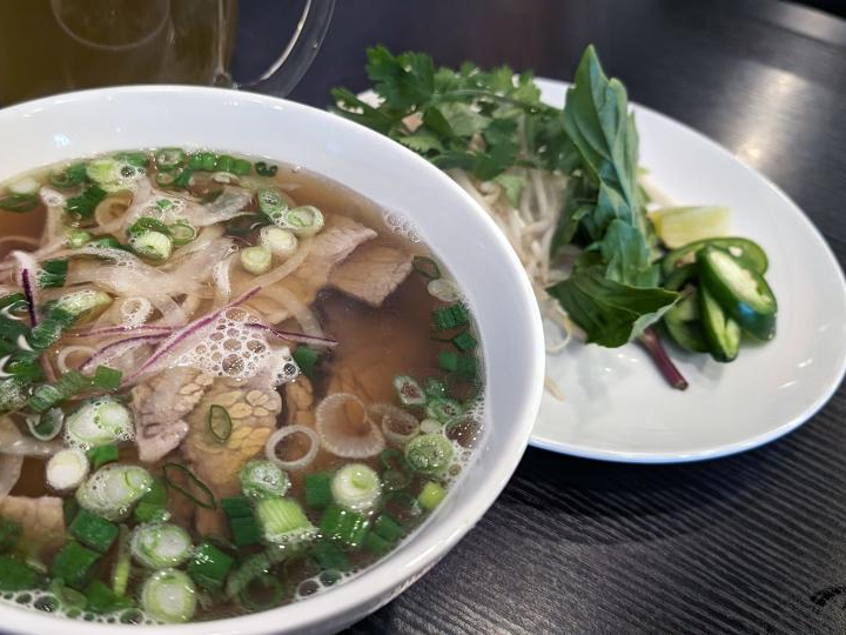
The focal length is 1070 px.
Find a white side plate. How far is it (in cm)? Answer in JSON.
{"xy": [717, 390], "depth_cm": 38.7}
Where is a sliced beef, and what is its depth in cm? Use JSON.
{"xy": [371, 272], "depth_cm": 32.1}
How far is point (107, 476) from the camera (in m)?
0.260
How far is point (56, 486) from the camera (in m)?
0.259
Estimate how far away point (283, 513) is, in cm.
25.7
